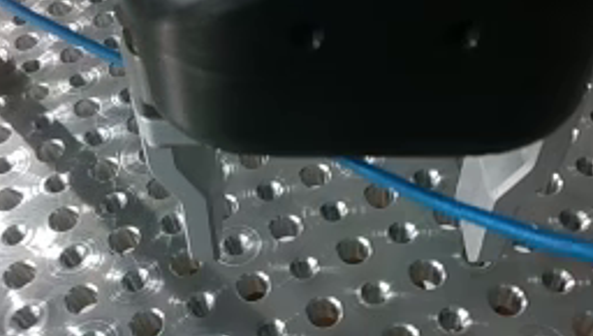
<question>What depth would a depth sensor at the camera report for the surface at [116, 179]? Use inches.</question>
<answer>8.2</answer>
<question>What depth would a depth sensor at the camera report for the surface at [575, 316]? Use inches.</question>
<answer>6.7</answer>
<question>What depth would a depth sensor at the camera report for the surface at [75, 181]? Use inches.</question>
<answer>8.3</answer>
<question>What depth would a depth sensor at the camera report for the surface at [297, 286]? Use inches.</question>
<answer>7.1</answer>
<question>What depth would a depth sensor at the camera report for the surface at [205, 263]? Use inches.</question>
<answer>7.4</answer>
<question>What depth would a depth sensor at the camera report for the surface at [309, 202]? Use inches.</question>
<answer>7.8</answer>
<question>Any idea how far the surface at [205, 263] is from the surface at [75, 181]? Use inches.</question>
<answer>2.0</answer>
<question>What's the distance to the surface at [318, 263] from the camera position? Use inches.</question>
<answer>7.3</answer>
